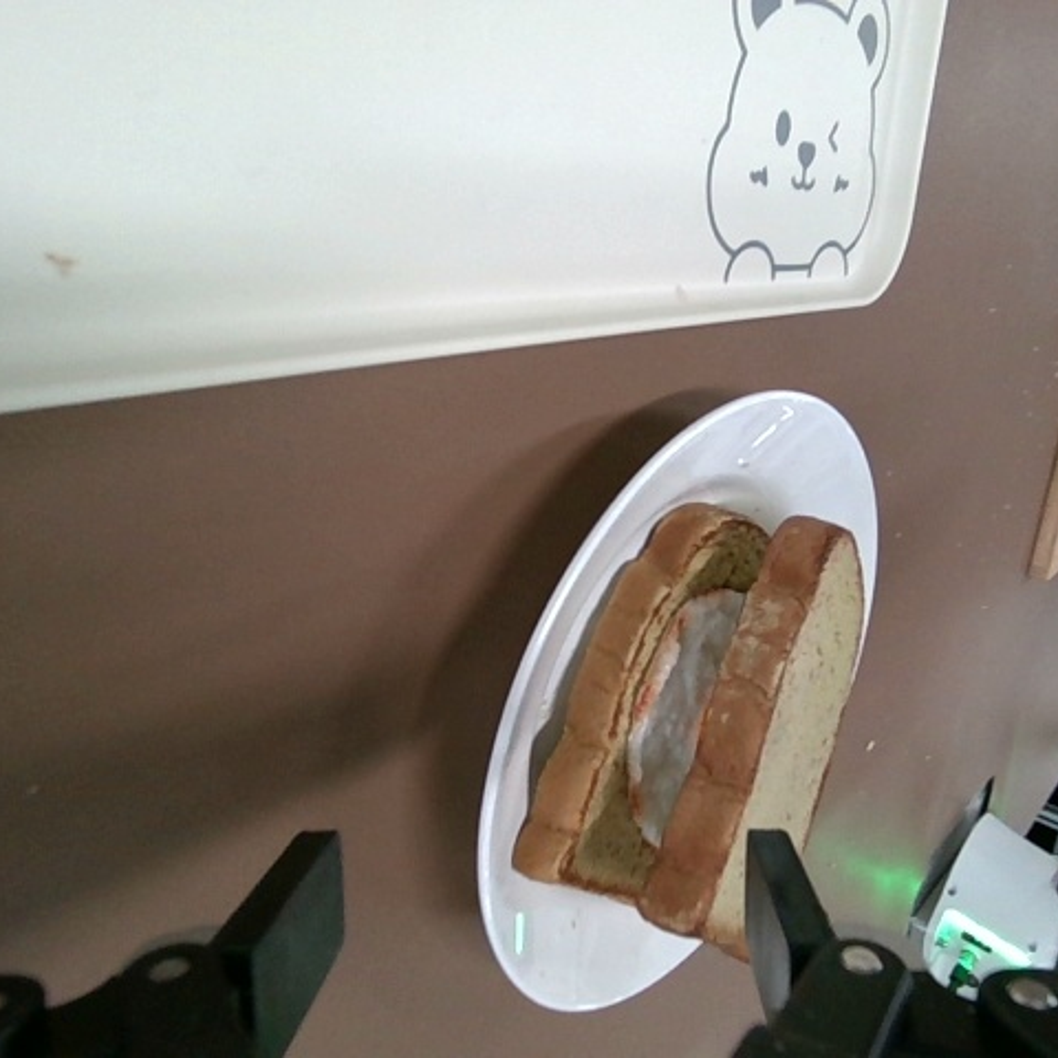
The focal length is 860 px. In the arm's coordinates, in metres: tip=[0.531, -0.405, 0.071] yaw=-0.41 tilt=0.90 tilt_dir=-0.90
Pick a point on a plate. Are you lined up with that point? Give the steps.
Plate: at (770, 457)
Going straight down, the gripper lands at: (332, 708)
Offset right in the image ~ 0.164 m
Offset up in the image ~ 0.021 m
Image right, in the arm's axes = (cos(yaw), sin(yaw)) = (cos(-0.41), sin(-0.41)) = (0.917, -0.399)
Image up, in the arm's axes = (-sin(yaw), cos(yaw)) = (0.399, 0.917)
Move = offset right * image right + offset up * image up = 0.164 * (0.917, -0.399) + 0.021 * (0.399, 0.917) = (0.159, -0.046) m
Goal = tip + move = (0.531, -0.405) + (0.159, -0.046) = (0.690, -0.451) m
Distance to move = sqrt(0.159**2 + (-0.046)**2) = 0.166 m
Lined up (within 0.02 m)? 0.166 >= 0.02, so no
